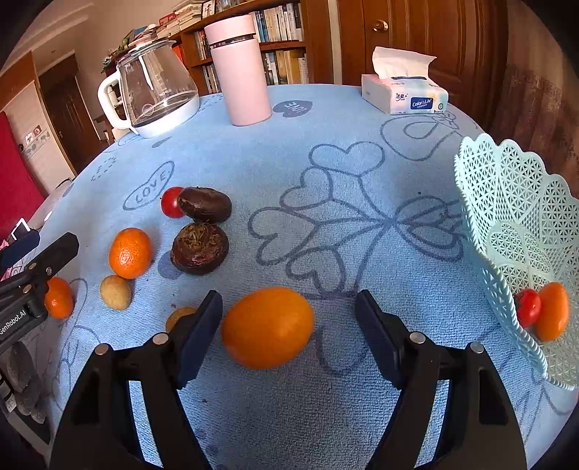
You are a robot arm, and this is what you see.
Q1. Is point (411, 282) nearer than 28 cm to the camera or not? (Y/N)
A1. Y

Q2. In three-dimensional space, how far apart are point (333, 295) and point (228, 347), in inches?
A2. The distance is about 2.5 in.

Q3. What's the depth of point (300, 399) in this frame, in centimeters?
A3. 9.0 cm.

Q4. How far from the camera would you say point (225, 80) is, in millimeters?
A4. Approximately 236 mm.

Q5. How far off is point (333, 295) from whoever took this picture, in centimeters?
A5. Looks like 12.3 cm.

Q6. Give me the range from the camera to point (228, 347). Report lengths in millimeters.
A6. That's 91 mm.

